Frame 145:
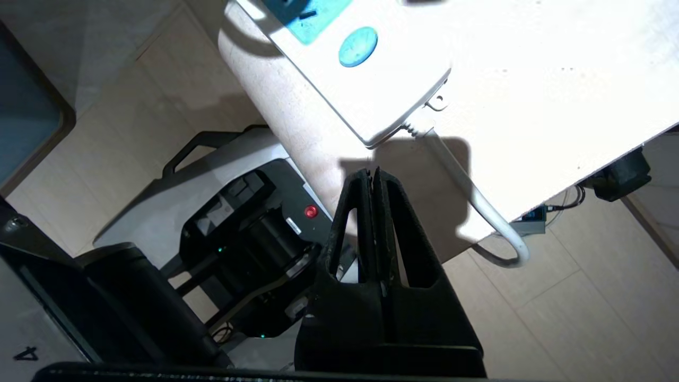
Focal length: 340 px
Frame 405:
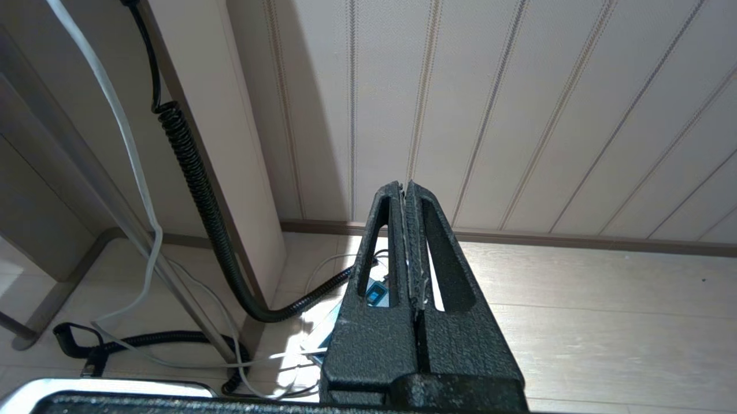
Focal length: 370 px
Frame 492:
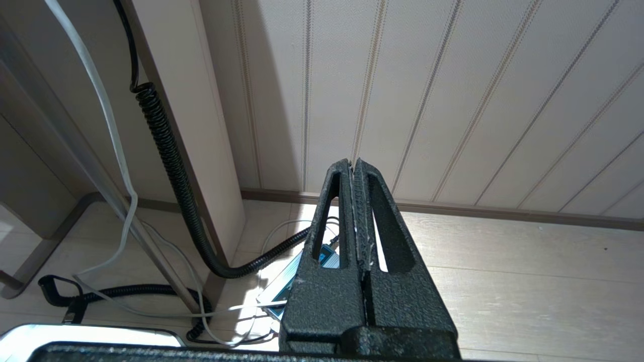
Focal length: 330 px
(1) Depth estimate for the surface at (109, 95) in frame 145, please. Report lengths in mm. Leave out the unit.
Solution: 1060
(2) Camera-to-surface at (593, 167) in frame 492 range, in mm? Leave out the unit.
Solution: 713
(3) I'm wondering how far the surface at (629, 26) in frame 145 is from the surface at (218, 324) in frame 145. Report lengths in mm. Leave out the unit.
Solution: 718
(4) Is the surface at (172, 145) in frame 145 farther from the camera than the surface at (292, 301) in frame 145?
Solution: Yes.
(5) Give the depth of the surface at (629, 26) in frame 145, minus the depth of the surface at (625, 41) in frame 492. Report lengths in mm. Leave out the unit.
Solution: -353
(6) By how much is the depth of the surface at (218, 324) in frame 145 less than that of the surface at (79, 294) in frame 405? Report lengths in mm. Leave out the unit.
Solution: 151
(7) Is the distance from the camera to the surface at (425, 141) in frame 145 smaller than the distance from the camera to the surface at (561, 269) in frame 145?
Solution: Yes.
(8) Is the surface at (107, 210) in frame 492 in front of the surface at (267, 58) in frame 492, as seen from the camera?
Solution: No.
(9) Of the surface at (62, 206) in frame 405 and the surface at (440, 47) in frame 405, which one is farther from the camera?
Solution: surface at (62, 206) in frame 405
